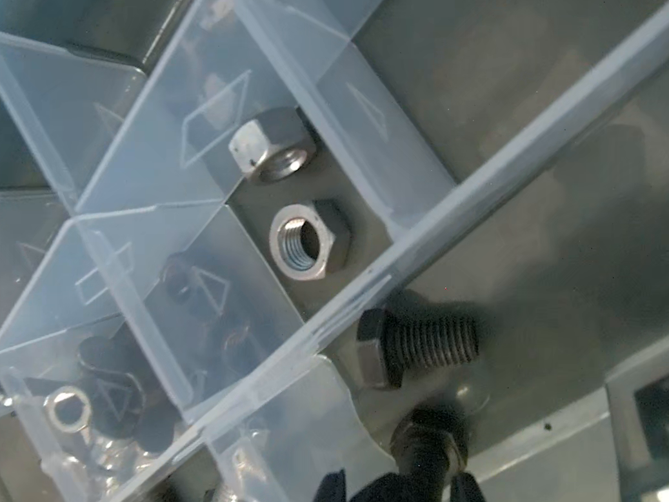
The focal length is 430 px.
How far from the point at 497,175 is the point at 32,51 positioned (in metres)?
0.15

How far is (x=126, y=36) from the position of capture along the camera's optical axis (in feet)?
0.57

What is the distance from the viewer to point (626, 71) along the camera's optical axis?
0.06m

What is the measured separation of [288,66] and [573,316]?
96mm

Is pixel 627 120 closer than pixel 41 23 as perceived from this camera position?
Yes

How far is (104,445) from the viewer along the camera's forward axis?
170 millimetres

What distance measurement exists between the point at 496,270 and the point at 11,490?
221 millimetres

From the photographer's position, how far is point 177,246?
14.3 centimetres

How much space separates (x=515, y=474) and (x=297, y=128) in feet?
0.40

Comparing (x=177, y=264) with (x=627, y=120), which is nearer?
(x=627, y=120)

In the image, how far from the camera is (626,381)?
0.10 metres

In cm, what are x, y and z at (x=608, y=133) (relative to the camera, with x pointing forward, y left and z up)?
(10.3, -7.1, 2.9)

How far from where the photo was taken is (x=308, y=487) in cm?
12.3

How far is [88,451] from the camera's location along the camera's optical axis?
166 mm

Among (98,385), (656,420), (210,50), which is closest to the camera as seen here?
(656,420)

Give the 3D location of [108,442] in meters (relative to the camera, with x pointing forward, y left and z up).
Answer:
(0.171, 0.079, -0.065)

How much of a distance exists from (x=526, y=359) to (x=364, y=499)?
6.7 centimetres

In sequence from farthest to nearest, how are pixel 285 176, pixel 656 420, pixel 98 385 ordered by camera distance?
pixel 98 385, pixel 285 176, pixel 656 420

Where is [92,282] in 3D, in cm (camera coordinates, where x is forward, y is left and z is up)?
(16.5, 8.1, -1.0)

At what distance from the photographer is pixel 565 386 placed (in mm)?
118

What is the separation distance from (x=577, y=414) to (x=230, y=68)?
0.424 feet

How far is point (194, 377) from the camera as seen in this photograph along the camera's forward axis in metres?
0.12

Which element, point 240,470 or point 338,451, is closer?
point 240,470
